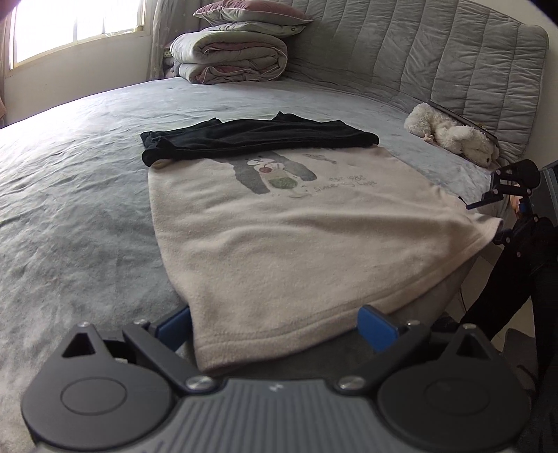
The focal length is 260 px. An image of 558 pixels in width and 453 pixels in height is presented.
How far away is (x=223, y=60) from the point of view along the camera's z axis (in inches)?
37.58

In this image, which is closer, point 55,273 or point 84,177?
point 55,273

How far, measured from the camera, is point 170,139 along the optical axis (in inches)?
14.13

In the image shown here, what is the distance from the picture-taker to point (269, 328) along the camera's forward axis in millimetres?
146

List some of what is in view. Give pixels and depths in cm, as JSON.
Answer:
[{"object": "folded black garment", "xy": [258, 138], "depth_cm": 37.3}, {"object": "grey bed", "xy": [70, 209], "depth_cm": 21.8}, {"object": "cream garment", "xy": [279, 244], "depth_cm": 20.3}, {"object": "pillow", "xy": [256, 28], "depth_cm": 91.7}, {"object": "white plush toy", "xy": [453, 136], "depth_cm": 53.6}, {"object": "padded headboard", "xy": [436, 52], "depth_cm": 62.8}]

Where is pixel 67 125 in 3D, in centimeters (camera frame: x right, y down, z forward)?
(-62.4, -36.2, 53.1)

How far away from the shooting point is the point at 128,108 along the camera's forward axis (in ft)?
2.00

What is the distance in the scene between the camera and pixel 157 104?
64.1 cm

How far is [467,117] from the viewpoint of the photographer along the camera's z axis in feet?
2.07

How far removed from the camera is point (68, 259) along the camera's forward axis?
0.17 m

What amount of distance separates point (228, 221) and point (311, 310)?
10.8 centimetres

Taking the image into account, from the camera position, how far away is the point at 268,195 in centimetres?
26.1

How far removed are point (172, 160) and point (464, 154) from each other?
0.71 metres

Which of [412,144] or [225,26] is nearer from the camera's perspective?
[412,144]

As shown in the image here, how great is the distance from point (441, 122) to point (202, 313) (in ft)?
2.63

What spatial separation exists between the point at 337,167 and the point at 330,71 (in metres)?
1.00

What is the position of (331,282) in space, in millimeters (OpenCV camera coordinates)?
(39, 25, 177)

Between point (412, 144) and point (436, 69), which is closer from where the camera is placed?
point (412, 144)
